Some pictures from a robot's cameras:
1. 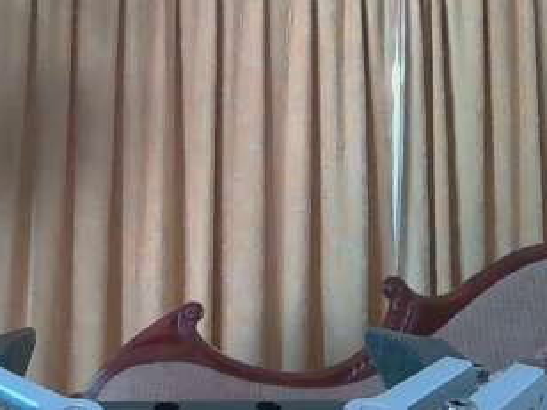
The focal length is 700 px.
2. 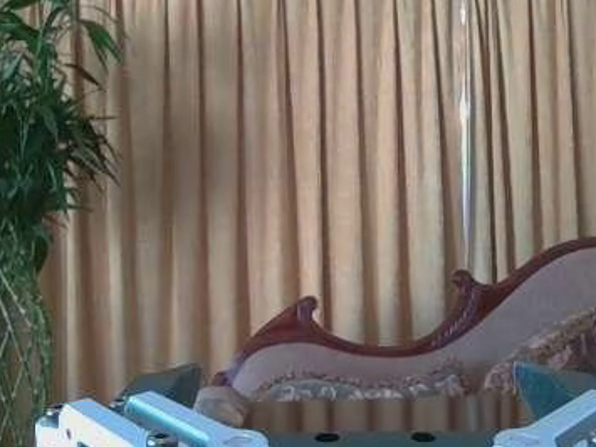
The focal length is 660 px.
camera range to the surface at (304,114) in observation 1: 2.51 meters
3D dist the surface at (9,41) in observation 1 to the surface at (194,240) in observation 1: 0.99 meters
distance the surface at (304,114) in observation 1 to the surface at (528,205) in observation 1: 0.85 meters
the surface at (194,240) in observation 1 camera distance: 2.46 meters
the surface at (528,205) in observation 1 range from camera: 2.62 meters
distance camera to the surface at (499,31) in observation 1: 2.63 meters
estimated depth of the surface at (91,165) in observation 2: 2.60 meters
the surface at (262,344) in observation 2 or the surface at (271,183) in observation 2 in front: the surface at (262,344) in observation 2
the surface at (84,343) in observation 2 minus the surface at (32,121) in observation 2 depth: 0.67 meters
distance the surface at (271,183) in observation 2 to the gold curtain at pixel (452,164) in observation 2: 0.80 meters
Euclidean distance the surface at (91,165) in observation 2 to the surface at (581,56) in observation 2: 2.18 meters
